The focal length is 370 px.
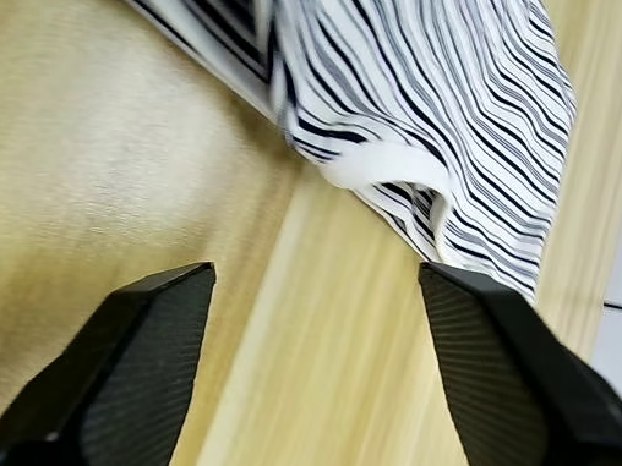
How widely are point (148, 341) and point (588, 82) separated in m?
0.521

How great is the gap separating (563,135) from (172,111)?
35.5cm

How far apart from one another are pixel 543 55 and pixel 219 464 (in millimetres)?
347

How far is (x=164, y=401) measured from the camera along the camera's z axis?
0.246 ft

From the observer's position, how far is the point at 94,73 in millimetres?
98

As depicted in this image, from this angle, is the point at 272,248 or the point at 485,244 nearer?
the point at 272,248

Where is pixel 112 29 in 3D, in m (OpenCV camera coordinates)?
(-0.051, -0.052, 0.100)

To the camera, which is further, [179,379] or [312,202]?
[312,202]

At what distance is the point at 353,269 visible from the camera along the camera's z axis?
0.174 m

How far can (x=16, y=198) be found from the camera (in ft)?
0.288

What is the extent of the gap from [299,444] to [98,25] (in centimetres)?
16.4

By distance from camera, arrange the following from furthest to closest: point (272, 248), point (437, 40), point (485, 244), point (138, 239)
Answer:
point (485, 244)
point (437, 40)
point (272, 248)
point (138, 239)

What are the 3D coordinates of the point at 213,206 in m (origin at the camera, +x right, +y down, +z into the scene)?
(-0.032, -0.009, 0.123)

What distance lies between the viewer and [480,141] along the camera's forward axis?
23.2 centimetres

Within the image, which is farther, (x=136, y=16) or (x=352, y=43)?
(x=352, y=43)

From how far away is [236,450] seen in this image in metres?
0.138

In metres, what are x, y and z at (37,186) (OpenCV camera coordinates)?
(-0.064, -0.011, 0.091)

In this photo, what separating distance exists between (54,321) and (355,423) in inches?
5.78

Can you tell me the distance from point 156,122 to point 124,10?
28 mm

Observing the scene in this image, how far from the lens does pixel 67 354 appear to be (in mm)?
61

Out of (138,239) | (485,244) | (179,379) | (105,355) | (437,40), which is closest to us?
(105,355)

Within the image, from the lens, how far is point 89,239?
0.326 ft

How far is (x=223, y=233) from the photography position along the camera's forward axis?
0.414 ft
